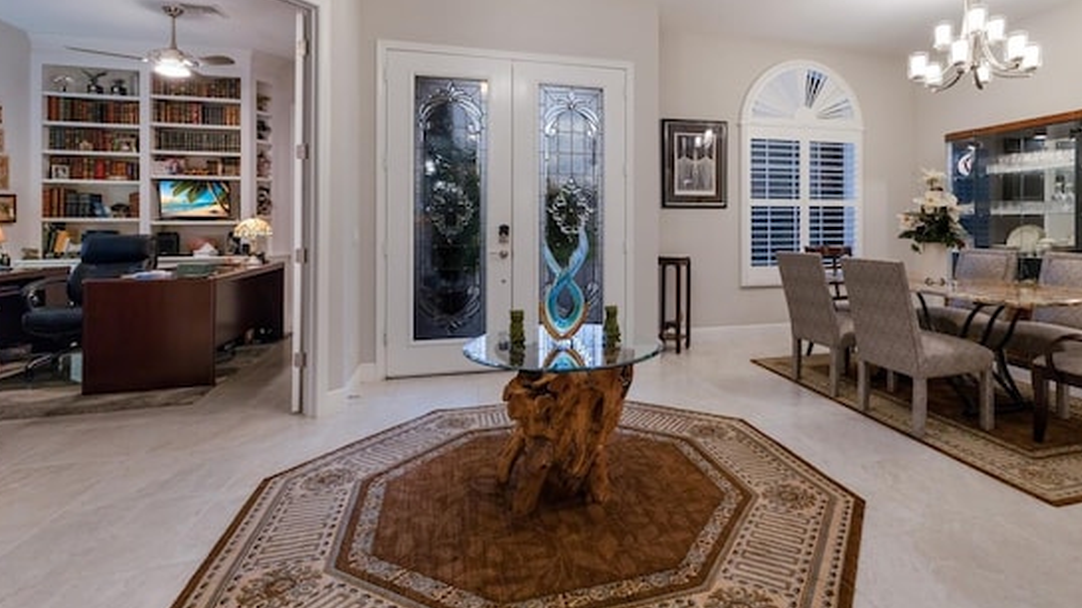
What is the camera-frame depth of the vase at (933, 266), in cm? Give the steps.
Edges: (907, 264), (953, 264)
Actual span across the line of sight ≈ 31.2 cm
Span in the image = 953 - 907 = 46 px
Focal length ≈ 620 px
Depth = focal length · actual span / span in the image = 620 · 31.2 / 46 = 420.5 cm
